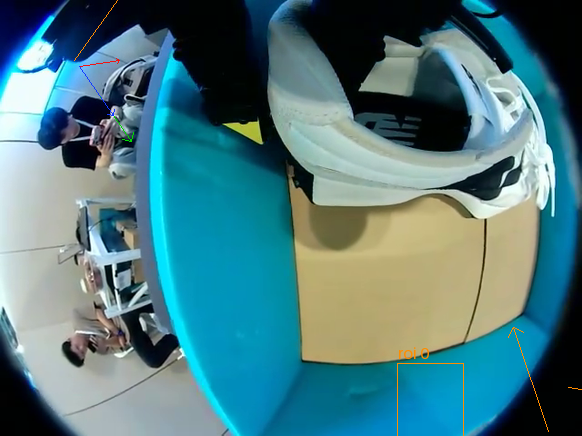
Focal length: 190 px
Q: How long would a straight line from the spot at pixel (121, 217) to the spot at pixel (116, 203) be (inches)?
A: 14.4
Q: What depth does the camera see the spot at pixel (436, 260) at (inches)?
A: 5.1
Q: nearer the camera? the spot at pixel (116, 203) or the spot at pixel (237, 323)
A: spot at pixel (237, 323)
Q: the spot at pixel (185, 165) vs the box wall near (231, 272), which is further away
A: box wall near (231, 272)
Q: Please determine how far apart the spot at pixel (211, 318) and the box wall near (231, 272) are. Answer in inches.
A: 1.1
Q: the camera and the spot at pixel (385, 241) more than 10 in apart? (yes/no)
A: no
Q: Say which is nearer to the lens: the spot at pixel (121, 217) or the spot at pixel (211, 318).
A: spot at pixel (211, 318)
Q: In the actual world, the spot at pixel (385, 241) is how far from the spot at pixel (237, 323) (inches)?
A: 5.3
